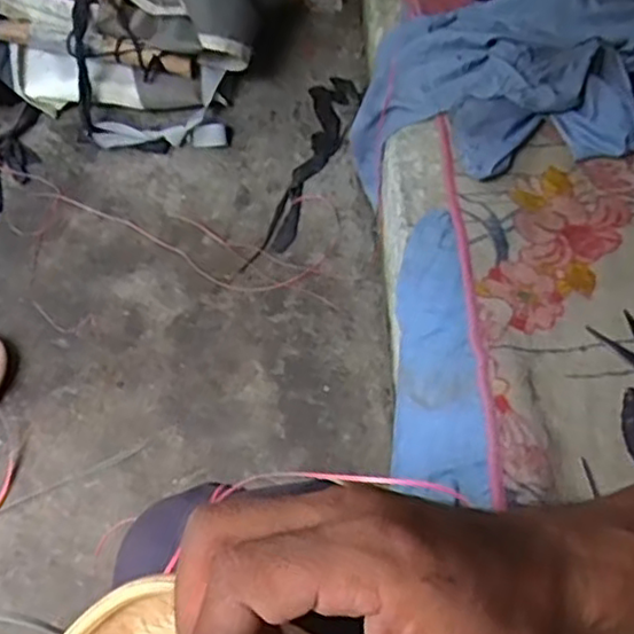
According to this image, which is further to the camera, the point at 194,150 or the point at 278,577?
the point at 194,150

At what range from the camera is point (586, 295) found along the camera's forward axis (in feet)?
2.72

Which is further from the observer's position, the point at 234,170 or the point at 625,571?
the point at 234,170

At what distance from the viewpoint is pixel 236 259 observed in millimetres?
1174

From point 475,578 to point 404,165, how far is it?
76.5cm

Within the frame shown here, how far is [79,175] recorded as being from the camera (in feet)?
3.95

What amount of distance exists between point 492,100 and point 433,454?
491 mm

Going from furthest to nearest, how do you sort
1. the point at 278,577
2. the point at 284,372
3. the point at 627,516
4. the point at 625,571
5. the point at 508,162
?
the point at 284,372 > the point at 508,162 > the point at 627,516 > the point at 625,571 > the point at 278,577

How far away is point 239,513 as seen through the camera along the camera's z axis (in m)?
0.24

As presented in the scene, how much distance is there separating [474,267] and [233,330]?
1.342 feet

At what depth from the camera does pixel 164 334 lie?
1.09m

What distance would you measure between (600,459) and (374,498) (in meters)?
0.55

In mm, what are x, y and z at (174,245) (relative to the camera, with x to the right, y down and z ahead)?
(-227, -114, 1177)

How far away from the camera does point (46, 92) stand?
3.879ft

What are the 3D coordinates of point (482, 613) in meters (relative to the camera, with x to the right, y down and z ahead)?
(0.050, 0.091, 0.231)

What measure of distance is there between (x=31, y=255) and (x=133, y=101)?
0.30 meters

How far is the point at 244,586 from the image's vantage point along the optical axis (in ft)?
0.71

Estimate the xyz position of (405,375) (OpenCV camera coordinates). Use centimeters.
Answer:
(9.5, 6.3, 80.4)

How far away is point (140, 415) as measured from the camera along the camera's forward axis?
1012 millimetres

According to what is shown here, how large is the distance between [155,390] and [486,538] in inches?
32.69

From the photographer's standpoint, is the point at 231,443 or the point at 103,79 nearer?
the point at 231,443

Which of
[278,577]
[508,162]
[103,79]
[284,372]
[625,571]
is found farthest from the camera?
[103,79]

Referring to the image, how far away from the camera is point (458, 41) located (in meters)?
1.02
